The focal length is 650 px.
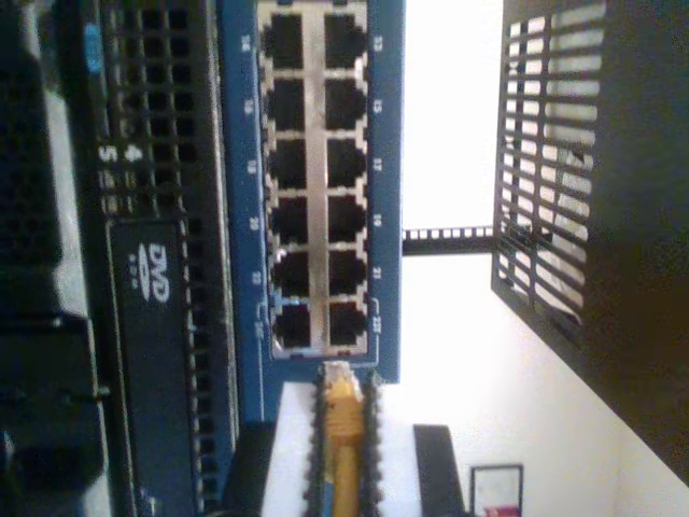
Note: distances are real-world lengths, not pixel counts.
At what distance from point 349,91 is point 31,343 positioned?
9.6 centimetres

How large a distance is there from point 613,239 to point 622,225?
14 millimetres

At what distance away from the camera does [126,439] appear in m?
0.164

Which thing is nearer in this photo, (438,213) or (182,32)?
(182,32)

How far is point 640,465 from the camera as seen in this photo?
3.104 m

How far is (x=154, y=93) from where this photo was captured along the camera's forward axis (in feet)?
0.473

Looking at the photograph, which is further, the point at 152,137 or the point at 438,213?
the point at 438,213

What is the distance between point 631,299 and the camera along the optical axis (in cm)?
35.7

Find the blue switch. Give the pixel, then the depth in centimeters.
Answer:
[389,163], 16.4 centimeters

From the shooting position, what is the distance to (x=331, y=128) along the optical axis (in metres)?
0.161

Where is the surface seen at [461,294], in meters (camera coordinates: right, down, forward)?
(0.468, 0.167, 2.813)

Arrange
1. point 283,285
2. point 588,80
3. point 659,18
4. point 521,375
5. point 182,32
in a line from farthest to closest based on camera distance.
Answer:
1. point 521,375
2. point 588,80
3. point 659,18
4. point 283,285
5. point 182,32

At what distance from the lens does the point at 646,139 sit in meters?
0.337

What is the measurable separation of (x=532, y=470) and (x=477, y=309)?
3.070ft

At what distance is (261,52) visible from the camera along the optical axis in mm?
154

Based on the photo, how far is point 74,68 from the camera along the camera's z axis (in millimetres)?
140

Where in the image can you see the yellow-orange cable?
[341, 447]

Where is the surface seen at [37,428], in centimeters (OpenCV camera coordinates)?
(-7.6, 4.2, 16.0)

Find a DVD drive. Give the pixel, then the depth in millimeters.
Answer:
(151, 280), 154 millimeters

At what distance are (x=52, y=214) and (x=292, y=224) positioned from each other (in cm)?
5.5
